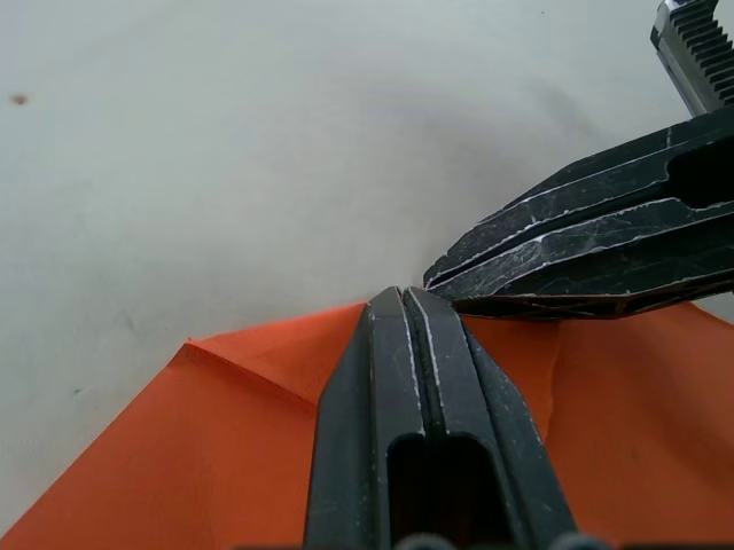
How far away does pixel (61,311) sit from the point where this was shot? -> About 10.3 cm.
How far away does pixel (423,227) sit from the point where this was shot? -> About 13.1 cm.
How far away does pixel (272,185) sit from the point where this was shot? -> About 13.0 cm.
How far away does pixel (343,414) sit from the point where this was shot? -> About 6.2 cm.
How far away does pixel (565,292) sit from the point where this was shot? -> About 8.4 cm.
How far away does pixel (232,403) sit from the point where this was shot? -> About 8.8 cm.
